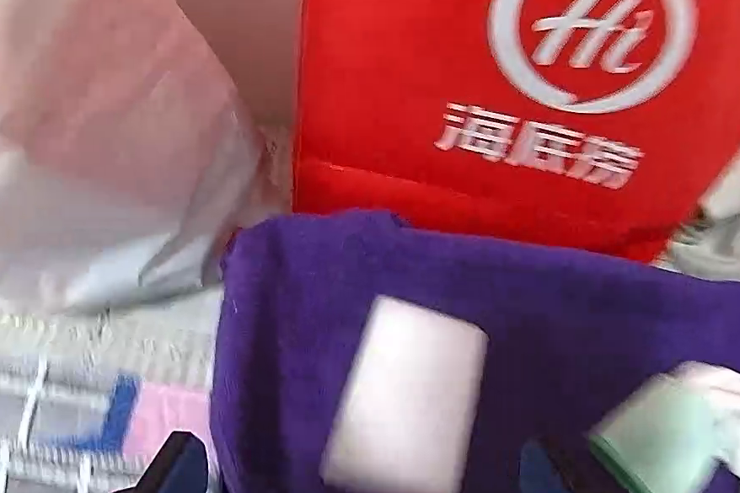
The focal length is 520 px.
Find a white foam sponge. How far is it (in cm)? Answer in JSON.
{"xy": [398, 444], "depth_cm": 18.9}
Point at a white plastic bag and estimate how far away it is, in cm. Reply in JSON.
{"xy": [4, 109], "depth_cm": 10.9}
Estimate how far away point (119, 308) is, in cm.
23.9
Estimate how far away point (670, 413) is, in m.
0.223
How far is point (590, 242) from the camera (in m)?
0.268
